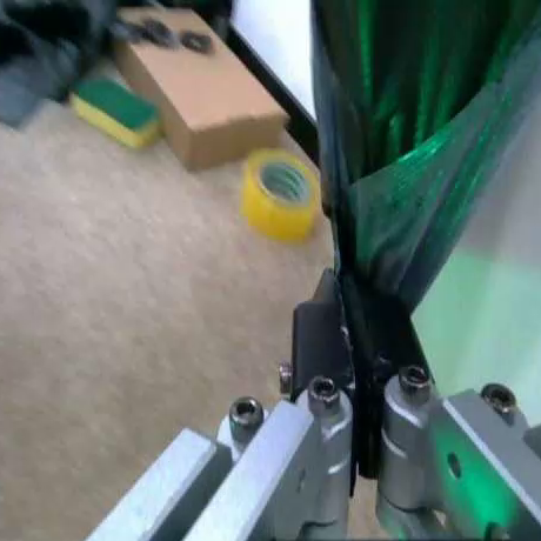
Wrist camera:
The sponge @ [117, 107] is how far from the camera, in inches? 22.3 in
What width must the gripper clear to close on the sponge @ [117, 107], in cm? 7.1 cm
